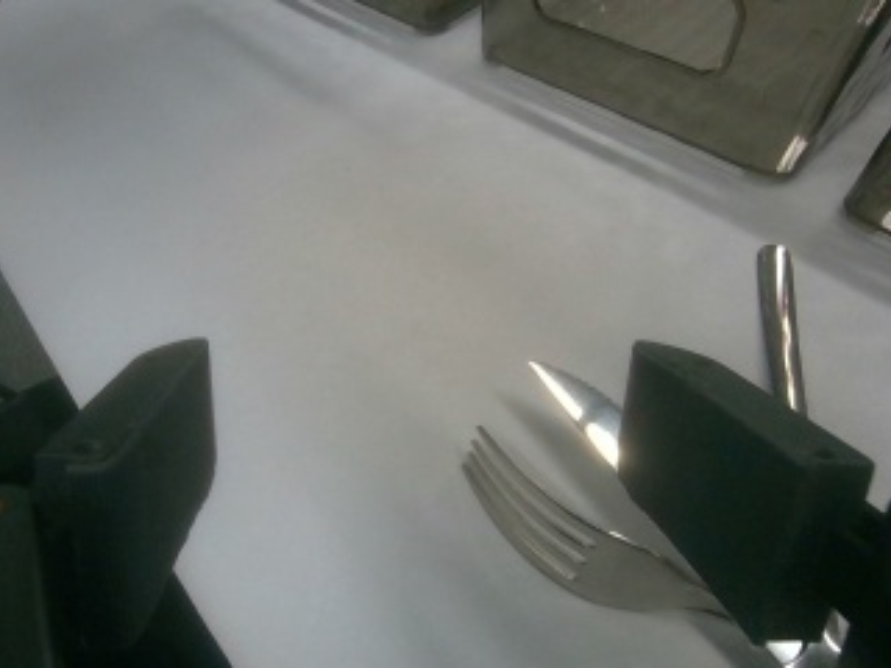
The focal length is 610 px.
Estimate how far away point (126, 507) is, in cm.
6.7
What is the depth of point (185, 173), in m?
0.279
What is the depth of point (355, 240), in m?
0.238
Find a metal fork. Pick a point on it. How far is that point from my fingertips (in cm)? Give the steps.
Where the fingertips would meet: pixel (409, 369), depth ~ 11.2 cm
Metal fork: pixel (613, 571), depth ~ 15.5 cm
Forward = object depth - fingertip depth = 15.5 - 11.2 = 4.3 cm
Right of the fingertips ~ 5.6 cm
Down from the fingertips ~ 5.5 cm
Total distance = sqrt(forward**2 + right**2 + down**2) = sqrt(4.3**2 + 5.6**2 + 5.5**2) = 8.9 cm
